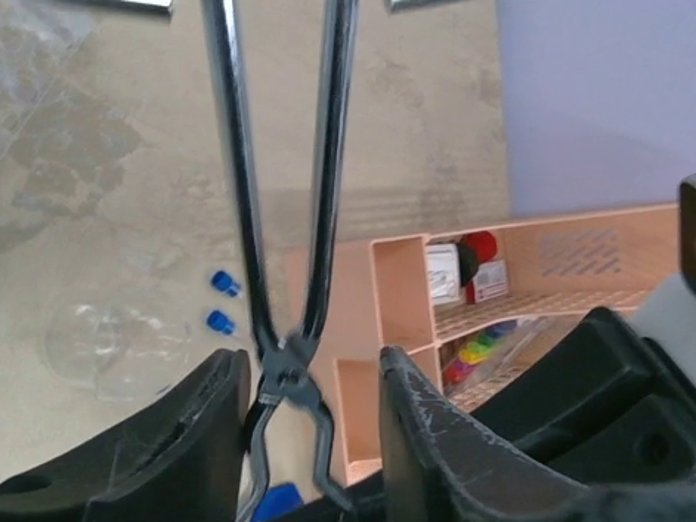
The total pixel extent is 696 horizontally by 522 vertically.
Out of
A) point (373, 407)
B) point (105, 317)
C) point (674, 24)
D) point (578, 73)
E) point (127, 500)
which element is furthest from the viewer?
point (578, 73)

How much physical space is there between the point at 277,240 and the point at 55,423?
0.201 meters

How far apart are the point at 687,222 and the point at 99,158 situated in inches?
12.93

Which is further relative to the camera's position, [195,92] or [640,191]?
[640,191]

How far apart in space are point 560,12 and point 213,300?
21.68 inches

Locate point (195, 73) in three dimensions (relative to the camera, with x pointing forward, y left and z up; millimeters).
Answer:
(440, 106, 131)

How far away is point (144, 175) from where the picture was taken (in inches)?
15.96

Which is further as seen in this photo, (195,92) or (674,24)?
(674,24)

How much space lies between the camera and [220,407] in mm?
111

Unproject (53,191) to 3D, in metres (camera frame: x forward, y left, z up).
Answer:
(0.362, 0.169, 0.040)

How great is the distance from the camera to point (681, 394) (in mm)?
160

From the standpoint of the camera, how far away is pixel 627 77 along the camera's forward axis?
0.684 m

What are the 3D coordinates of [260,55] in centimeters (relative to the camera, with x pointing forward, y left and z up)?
(48.4, 6.7, 15.7)

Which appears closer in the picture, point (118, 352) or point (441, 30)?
point (118, 352)

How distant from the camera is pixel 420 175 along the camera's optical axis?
631 mm

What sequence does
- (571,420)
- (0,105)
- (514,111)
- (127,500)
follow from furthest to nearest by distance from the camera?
(514,111) > (0,105) > (571,420) > (127,500)

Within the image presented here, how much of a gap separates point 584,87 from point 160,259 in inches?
21.00

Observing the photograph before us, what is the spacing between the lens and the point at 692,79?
0.639 metres

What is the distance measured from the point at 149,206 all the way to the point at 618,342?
31.5cm

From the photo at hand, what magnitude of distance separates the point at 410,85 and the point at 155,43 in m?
0.282

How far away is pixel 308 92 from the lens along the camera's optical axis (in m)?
0.520

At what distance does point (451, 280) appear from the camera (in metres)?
0.586

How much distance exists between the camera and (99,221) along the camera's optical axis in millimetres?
382
